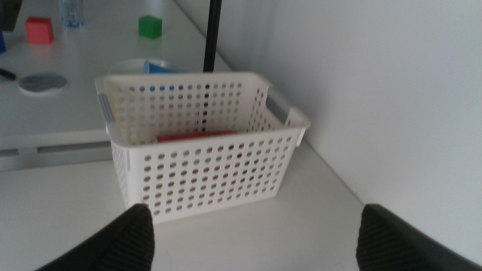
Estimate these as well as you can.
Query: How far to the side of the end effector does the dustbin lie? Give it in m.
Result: Left: 0.056 meters.
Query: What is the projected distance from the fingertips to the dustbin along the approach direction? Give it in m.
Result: 0.298 meters.
